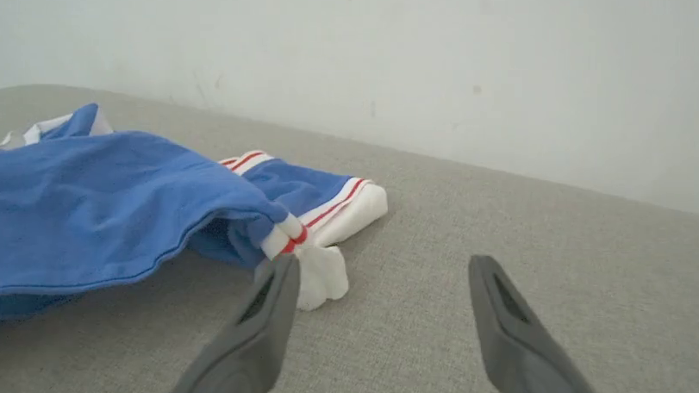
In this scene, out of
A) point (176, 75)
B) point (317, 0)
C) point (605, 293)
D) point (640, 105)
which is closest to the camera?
point (605, 293)

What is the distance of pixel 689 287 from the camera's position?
26.9cm

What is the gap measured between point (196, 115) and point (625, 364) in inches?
18.46

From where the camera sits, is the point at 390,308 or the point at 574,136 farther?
the point at 574,136

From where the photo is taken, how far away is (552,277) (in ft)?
0.888

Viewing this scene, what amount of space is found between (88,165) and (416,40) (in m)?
0.366

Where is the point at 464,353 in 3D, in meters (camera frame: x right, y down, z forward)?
(0.061, 0.084, 0.220)

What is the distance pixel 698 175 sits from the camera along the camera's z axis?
43.5 cm

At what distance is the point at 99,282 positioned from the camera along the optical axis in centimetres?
19.7

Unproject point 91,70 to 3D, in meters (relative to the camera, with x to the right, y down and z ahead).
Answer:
(-0.412, -0.202, 0.721)

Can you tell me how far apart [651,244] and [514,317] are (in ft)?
1.008

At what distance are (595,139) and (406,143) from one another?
8.93 inches

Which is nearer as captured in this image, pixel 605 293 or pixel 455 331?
pixel 455 331

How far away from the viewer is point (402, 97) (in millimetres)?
530

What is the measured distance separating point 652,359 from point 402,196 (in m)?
0.204

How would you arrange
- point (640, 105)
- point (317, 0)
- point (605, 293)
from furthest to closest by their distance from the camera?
point (317, 0)
point (640, 105)
point (605, 293)

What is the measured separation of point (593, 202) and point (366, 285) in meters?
0.240

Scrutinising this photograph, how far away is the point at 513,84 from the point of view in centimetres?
46.8

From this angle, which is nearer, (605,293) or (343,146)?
(605,293)

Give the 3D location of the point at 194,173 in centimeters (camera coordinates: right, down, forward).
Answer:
(-8.0, -1.2, 23.0)

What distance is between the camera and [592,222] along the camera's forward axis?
33.4 centimetres

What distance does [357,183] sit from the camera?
32.2 cm

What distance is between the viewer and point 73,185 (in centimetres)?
22.4
